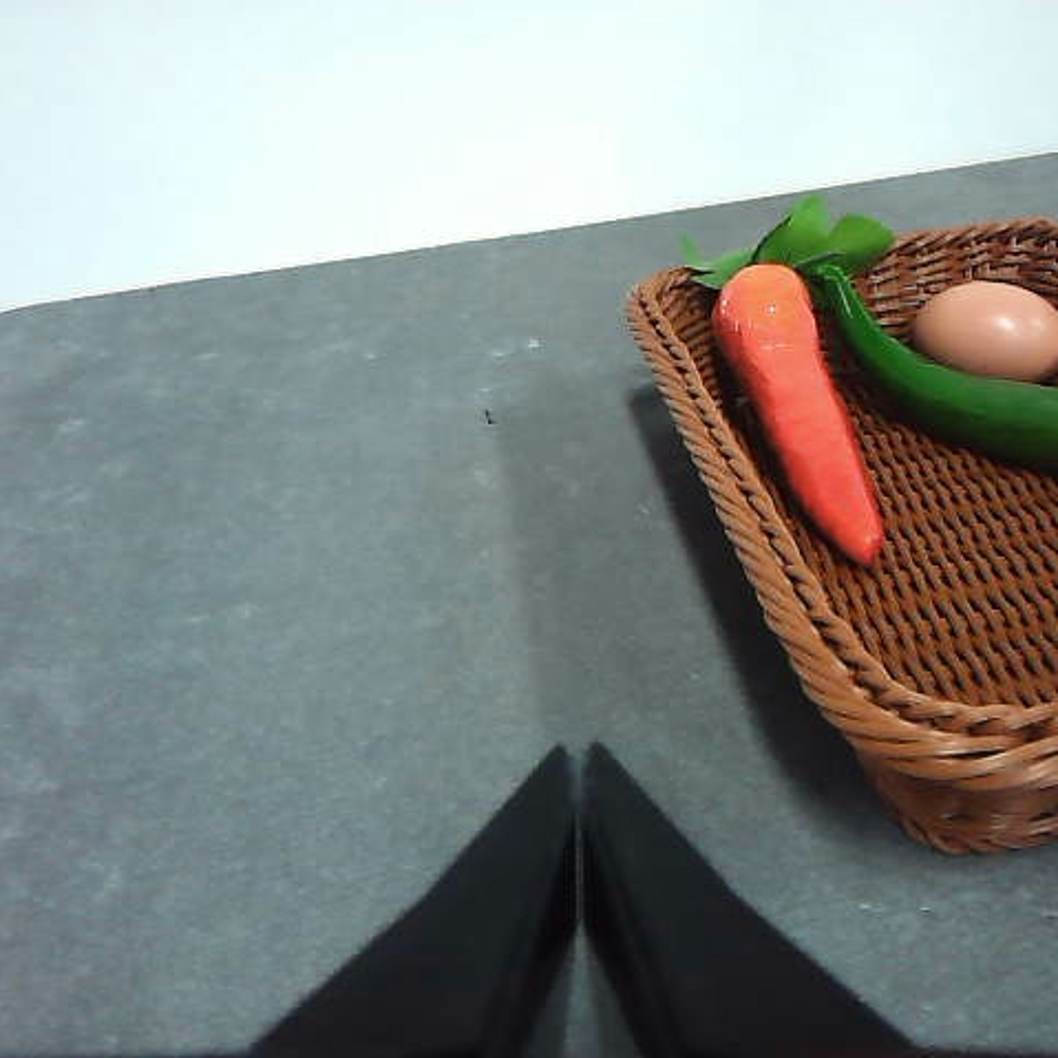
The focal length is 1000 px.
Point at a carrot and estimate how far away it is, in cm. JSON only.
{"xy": [805, 403], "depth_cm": 35.5}
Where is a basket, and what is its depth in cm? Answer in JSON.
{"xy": [1006, 732], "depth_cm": 19.3}
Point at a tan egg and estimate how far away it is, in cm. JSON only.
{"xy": [988, 330], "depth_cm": 39.4}
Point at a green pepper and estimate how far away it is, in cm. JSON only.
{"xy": [1006, 411], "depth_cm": 36.1}
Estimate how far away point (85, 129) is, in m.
0.634
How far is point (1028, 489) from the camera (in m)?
0.356
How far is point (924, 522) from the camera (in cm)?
34.8
